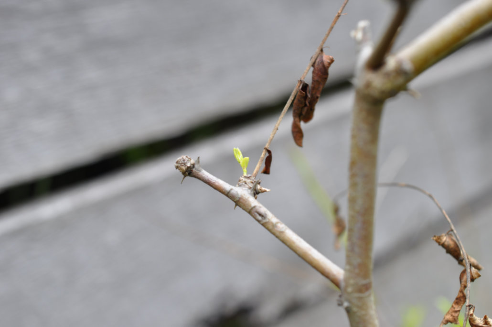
Lengthwise, the withered leaf @ [317, 82] comes in at around 0.033 m.
The depth of the branch fork @ [262, 216] is 0.196 m.
A ruler laid along the branch fork @ [262, 216] would read about 0.086 m.
The withered leaf @ [317, 82] lies at roughly 0.217 m from the camera.
